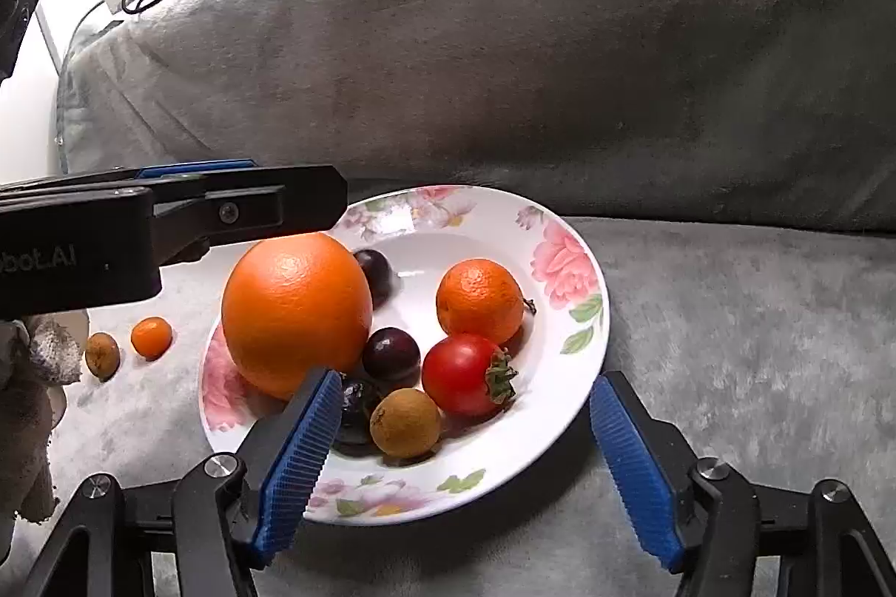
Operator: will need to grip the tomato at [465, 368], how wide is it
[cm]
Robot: 3.2 centimetres
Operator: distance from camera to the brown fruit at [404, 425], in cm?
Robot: 14.6 centimetres
